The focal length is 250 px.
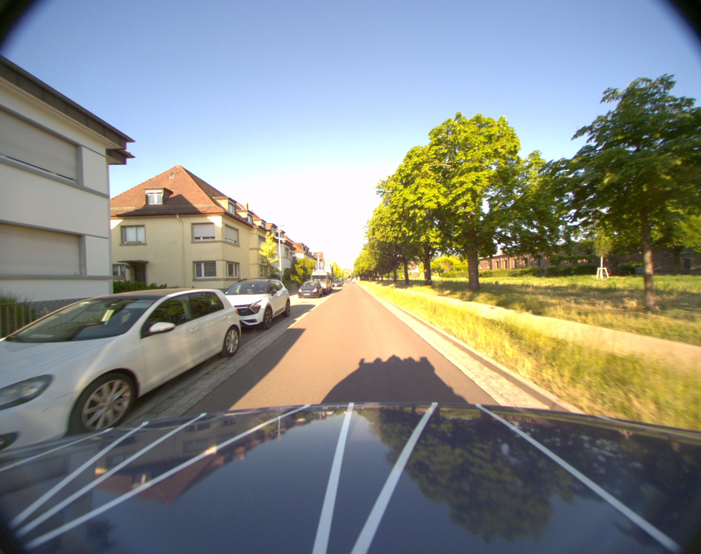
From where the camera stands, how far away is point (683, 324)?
513 cm

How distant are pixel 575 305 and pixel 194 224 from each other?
2317cm

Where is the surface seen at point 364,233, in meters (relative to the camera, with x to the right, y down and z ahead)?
(1.89, -7.08, 37.33)

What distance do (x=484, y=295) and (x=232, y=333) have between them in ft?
37.8

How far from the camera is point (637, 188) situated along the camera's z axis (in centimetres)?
589

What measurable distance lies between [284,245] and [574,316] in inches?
1276

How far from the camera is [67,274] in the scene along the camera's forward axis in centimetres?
806

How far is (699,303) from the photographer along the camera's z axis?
24.1ft

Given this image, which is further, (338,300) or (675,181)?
(338,300)

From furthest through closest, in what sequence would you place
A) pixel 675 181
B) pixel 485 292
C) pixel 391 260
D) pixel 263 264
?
1. pixel 391 260
2. pixel 263 264
3. pixel 485 292
4. pixel 675 181

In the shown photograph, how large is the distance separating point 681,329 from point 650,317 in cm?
114

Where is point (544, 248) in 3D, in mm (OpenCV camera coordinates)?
(10964, -1759, 14029)

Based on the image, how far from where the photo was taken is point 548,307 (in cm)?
824

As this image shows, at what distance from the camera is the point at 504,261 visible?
2922 inches

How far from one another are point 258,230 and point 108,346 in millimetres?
23674

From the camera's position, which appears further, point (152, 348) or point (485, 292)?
point (485, 292)

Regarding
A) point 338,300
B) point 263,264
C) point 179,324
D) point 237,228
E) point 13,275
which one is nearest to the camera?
point 179,324

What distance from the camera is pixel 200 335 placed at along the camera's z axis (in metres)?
4.20

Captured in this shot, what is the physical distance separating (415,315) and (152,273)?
20.8 m

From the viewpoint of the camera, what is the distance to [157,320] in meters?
3.59

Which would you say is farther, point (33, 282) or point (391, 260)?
point (391, 260)

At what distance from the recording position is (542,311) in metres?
8.11

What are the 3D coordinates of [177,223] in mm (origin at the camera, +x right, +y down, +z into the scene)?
(-13699, -4391, 19292)
